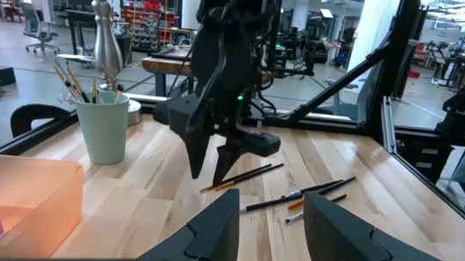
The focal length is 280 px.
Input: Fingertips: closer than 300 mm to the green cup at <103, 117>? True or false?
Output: False.
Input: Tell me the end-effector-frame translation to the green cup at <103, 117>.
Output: Left 237 mm, then down 30 mm, then forward 334 mm.
